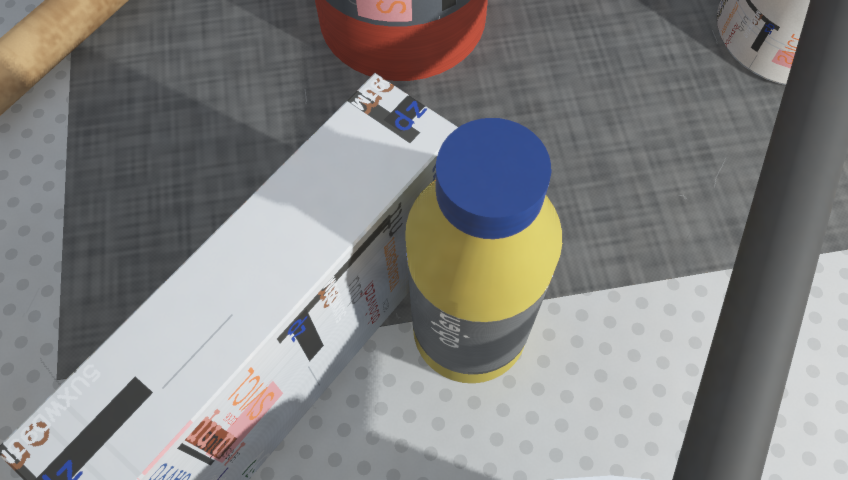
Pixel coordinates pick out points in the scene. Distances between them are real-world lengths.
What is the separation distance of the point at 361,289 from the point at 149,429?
86 millimetres

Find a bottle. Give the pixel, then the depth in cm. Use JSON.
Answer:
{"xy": [481, 250], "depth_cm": 20.1}

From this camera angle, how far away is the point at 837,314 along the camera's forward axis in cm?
31.2

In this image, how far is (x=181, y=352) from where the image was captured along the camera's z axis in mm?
214

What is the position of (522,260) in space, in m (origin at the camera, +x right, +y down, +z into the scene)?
(0.028, 0.006, 0.207)

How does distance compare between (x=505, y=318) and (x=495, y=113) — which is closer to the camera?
(x=505, y=318)

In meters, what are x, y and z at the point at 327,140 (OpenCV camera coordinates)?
(-0.032, -0.033, 0.245)

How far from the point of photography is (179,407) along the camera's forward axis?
208mm

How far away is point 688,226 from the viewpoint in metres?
0.33

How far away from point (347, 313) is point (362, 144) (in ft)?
0.20

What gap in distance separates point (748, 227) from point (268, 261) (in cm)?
14.6

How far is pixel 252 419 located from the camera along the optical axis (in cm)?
24.7

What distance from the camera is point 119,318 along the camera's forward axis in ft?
1.03

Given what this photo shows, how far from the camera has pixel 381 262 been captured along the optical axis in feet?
0.86

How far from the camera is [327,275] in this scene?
22.5 cm

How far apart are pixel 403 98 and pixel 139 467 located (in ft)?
0.47

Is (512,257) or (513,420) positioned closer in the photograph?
(512,257)

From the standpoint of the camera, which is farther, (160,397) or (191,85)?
(191,85)
